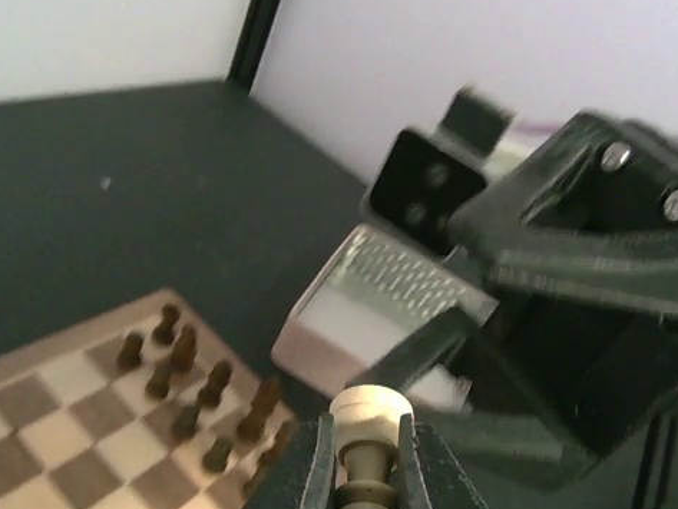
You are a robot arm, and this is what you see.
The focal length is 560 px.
Question: At what distance from the camera does the spot at pixel column 599, row 395 appear (cm)? Leave out the unit.
Answer: 16.1

Question: At what distance from the camera does the spot at pixel column 182, row 353 appear (cm)? Leave out the unit.
Answer: 37.5

Question: At what distance from the camera does the spot at pixel column 121, row 420 appear (cm)? Leave out the unit.
Answer: 34.5

